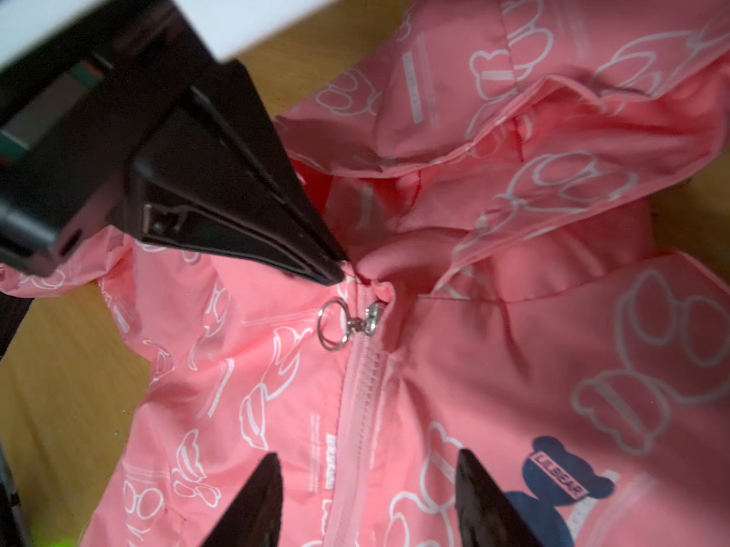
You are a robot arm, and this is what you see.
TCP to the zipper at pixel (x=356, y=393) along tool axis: 2 inches
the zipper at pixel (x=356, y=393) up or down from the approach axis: down
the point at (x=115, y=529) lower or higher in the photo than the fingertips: lower
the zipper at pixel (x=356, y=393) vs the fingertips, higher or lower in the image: higher
